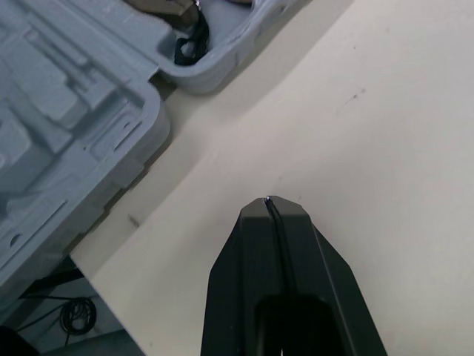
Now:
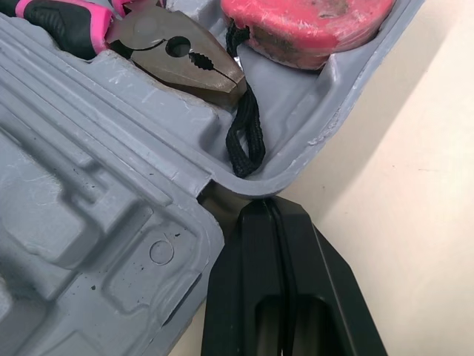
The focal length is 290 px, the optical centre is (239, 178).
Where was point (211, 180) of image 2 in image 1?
[158, 69]
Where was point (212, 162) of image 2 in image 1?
[162, 58]
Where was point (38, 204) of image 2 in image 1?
[50, 87]
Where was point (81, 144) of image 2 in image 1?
[80, 50]
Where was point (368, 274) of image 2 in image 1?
[269, 143]
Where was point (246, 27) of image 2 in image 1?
out of view
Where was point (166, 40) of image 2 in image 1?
out of view
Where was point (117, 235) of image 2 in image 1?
[100, 112]
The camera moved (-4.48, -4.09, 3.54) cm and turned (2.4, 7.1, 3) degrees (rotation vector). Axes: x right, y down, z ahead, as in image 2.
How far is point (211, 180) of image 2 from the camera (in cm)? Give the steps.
Match in image 1: (158, 69)
Lens distortion: small
Corrected for the turn = (158, 69) rotated by (-2.4, -7.1, -3) degrees = (114, 84)
Disparity in x = 114 − 211 = -97 px
Pixels from centre = 114 − 239 = -125 px
Depth = (focal length × move right − pixels from centre × move ahead) ÷ disparity = (290 × (-4.48) − (-125) × 3.54) ÷ (-97) = (-1299.2 − (-442.5)) ÷ (-97) = -856.7 ÷ (-97) = 8.8 cm
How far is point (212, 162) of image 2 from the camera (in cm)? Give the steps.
Match in image 1: (162, 58)
Lens distortion: small
Corrected for the turn = (162, 58) rotated by (-2.4, -7.1, -3) degrees = (118, 72)
Disparity in x = 118 − 212 = -94 px
Pixels from centre = 118 − 239 = -121 px
Depth = (focal length × move right − pixels from centre × move ahead) ÷ disparity = (290 × (-4.48) − (-121) × 3.54) ÷ (-94) = (-1299.2 − (-428.34)) ÷ (-94) = -870.86 ÷ (-94) = 9.3 cm
